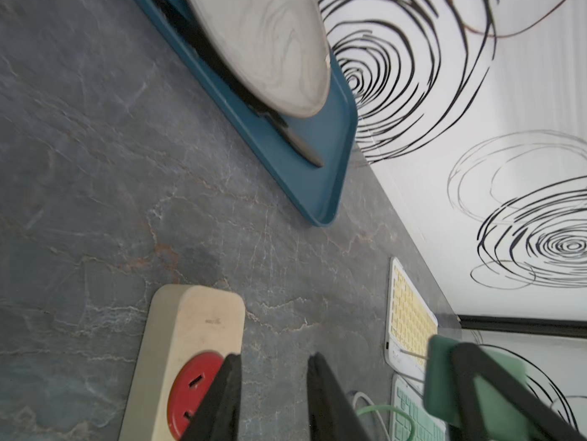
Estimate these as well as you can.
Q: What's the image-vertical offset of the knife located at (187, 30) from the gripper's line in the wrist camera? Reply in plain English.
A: In the wrist view, the vertical jog that puts the tool tip in line with the knife is 100 mm up.
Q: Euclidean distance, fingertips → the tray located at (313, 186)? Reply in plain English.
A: The tray lies roughly 219 mm from the fingertips.
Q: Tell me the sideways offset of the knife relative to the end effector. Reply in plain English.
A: The lateral shift required before the jaws line up with the knife is 62 mm to the left.
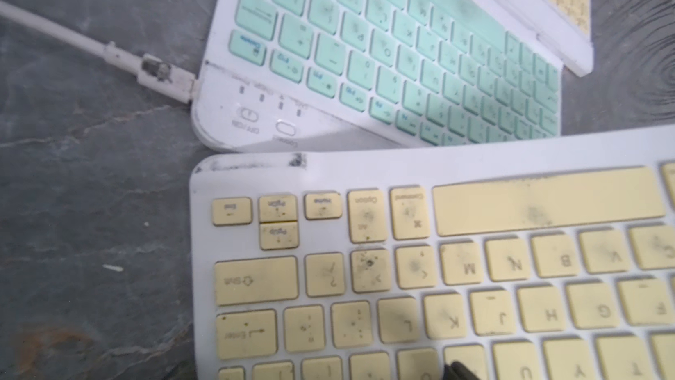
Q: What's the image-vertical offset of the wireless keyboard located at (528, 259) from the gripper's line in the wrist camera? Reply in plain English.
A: In the wrist view, the vertical jog that puts the tool tip in line with the wireless keyboard located at (528, 259) is 32 mm up.
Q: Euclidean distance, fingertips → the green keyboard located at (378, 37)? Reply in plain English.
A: The green keyboard located at (378, 37) lies roughly 144 mm from the fingertips.
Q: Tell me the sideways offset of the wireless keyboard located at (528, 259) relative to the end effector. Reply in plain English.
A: The lateral shift required before the jaws line up with the wireless keyboard located at (528, 259) is 72 mm to the right.
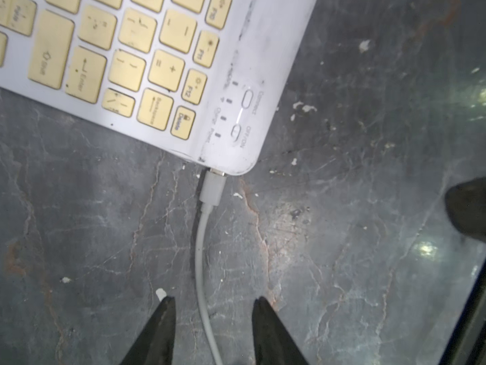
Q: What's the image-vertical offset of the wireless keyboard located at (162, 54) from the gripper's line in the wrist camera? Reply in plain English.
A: In the wrist view, the vertical jog that puts the tool tip in line with the wireless keyboard is 88 mm up.
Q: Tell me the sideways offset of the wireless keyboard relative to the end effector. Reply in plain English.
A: The lateral shift required before the jaws line up with the wireless keyboard is 25 mm to the left.
